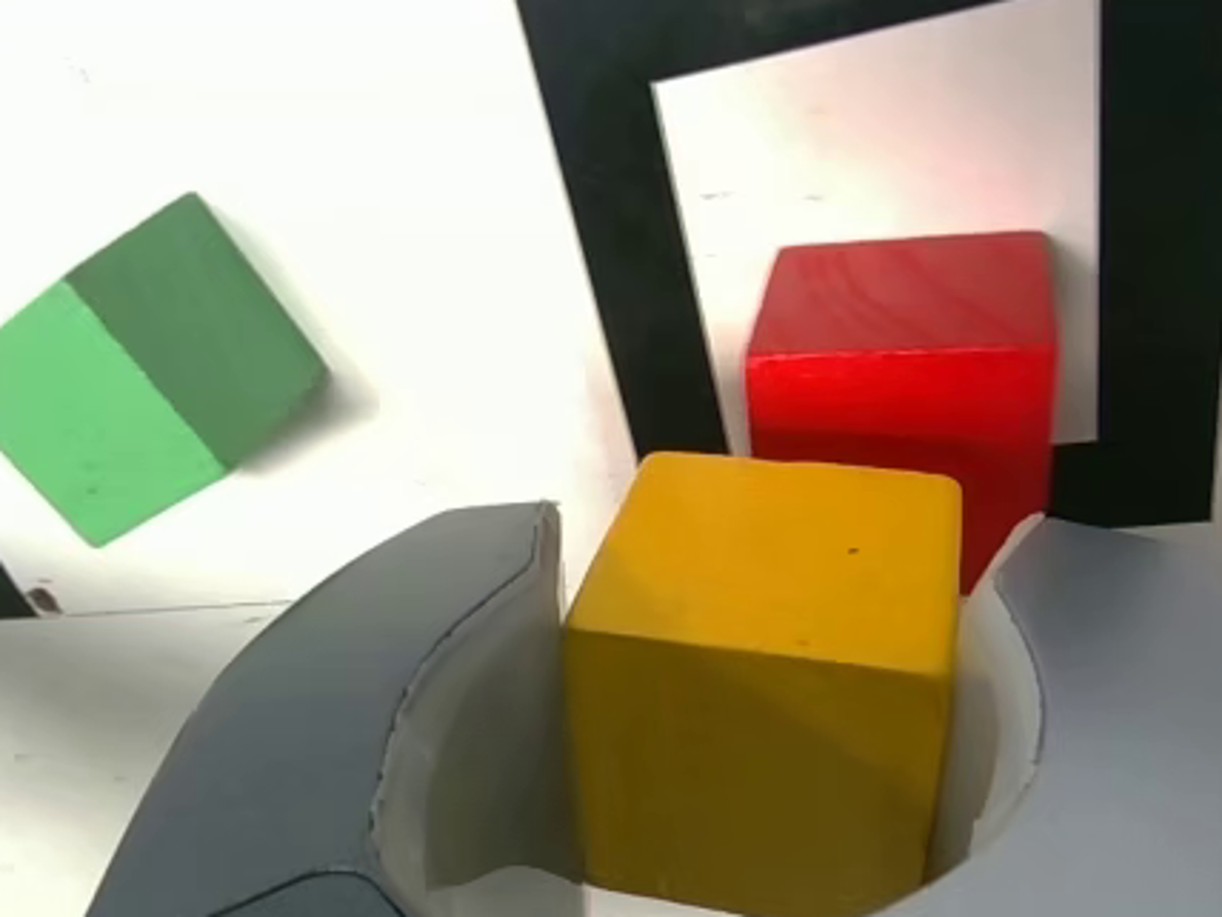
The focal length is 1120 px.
If the photo were flipped upside down, which of the yellow cube @ (x=763, y=618) or the red cube @ (x=900, y=352) would end up nearer the top edge?
the yellow cube

Would tapping the red cube @ (x=900, y=352) from the left move it closer to the middle of the image?
no

